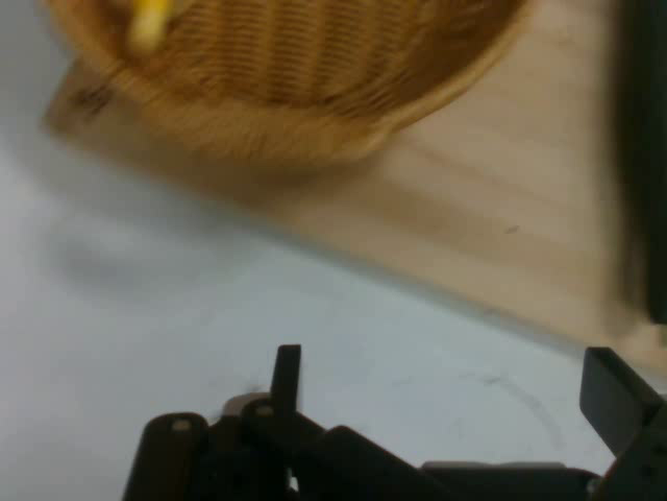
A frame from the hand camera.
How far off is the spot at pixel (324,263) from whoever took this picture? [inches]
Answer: 13.5
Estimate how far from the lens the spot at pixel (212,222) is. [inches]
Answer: 13.5
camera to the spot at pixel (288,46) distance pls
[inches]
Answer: 13.4
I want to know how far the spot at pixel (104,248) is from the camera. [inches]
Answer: 13.3
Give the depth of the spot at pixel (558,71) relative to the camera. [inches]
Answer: 14.8
